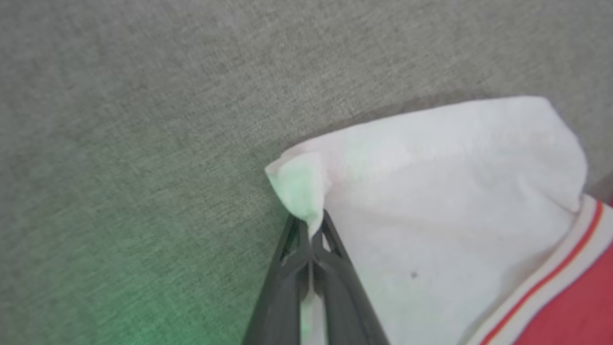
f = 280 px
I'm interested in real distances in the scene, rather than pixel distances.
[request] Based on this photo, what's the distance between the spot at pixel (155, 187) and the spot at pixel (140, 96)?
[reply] The distance is about 3.6 cm.
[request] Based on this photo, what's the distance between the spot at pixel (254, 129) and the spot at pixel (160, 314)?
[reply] The distance is about 8.2 cm.
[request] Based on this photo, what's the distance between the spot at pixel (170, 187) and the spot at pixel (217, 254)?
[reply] The distance is about 3.2 cm.
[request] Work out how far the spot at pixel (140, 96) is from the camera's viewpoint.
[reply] Approximately 11.1 cm.
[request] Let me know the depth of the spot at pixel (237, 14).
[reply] About 12.1 cm from the camera.
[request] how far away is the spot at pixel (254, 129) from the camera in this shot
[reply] It's 12.0 cm away.
